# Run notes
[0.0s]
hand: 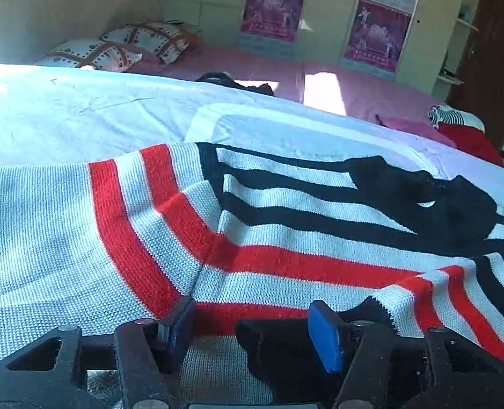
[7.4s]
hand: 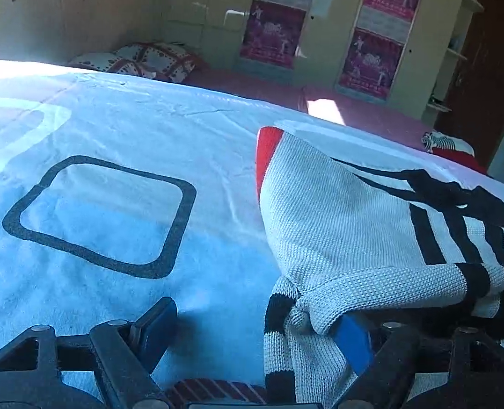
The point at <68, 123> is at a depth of 29.0 centimeters.
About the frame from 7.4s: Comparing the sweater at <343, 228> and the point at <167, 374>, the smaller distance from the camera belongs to the point at <167, 374>.
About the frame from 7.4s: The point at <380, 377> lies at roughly 7.0 centimeters from the camera.
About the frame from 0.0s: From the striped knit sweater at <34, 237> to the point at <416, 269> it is 22.7 centimeters.
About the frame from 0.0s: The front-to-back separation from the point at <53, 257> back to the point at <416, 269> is 4.2 centimeters.
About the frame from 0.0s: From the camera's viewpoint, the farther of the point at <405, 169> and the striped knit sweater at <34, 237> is the point at <405, 169>.
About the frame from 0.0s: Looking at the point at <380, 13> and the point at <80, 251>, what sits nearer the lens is the point at <80, 251>.
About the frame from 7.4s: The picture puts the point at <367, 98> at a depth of 246.8 centimeters.
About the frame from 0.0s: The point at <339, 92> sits 134.2 centimeters from the camera.
